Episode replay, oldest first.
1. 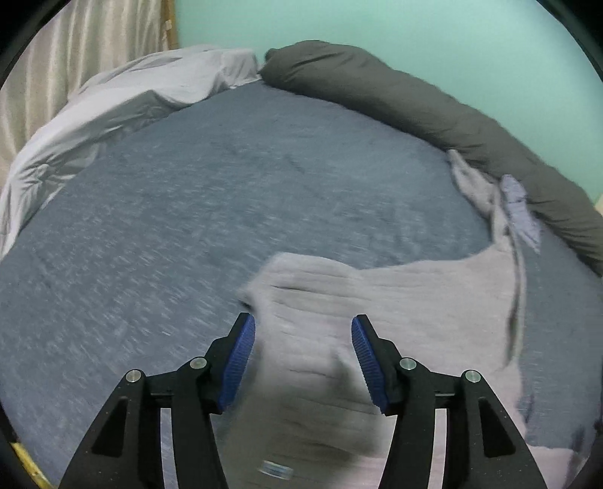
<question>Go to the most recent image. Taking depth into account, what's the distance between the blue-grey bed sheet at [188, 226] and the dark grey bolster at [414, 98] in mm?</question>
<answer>about 673 mm</answer>
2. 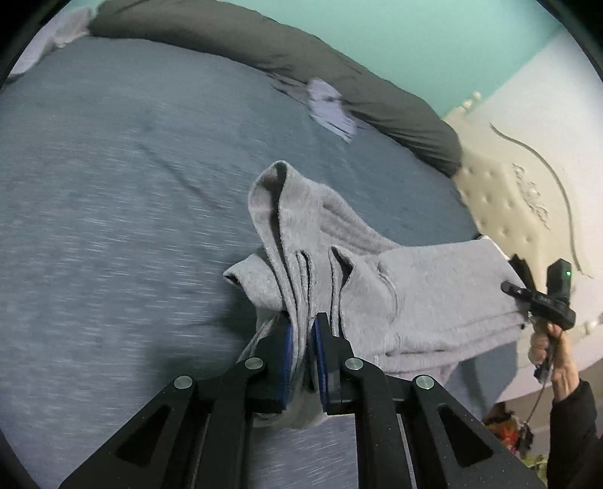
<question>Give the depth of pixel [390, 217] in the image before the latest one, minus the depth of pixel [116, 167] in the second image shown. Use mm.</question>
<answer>117 mm</answer>
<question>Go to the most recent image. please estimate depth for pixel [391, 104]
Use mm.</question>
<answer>about 728 mm</answer>
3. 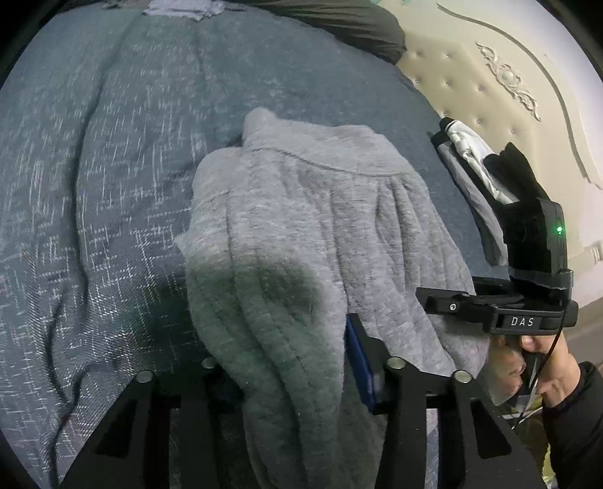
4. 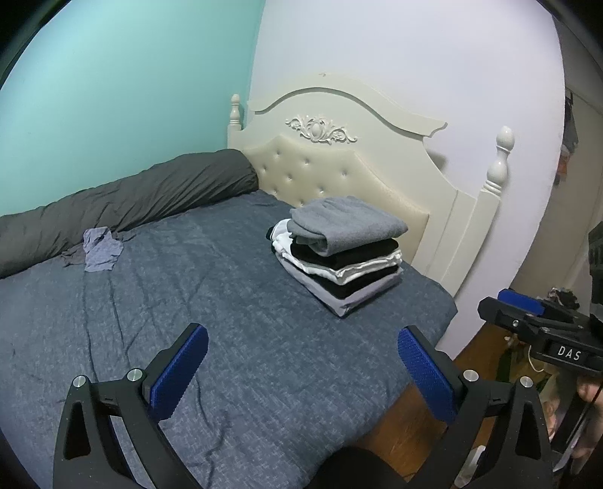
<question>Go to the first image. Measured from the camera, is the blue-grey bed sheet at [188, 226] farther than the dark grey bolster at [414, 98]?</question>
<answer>no</answer>
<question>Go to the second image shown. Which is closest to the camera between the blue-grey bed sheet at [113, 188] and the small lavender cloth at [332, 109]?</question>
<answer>the blue-grey bed sheet</answer>
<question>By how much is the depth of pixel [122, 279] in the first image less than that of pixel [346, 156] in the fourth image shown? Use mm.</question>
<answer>573 mm</answer>
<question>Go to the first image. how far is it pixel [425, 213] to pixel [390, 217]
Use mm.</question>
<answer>about 82 mm</answer>
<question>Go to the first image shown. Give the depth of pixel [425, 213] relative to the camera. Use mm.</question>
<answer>about 355 mm</answer>
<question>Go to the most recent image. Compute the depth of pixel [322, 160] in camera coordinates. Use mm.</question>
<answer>about 858 mm</answer>
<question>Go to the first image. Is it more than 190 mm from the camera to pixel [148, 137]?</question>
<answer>yes</answer>
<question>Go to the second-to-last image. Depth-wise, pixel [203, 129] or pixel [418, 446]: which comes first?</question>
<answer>pixel [418, 446]</answer>
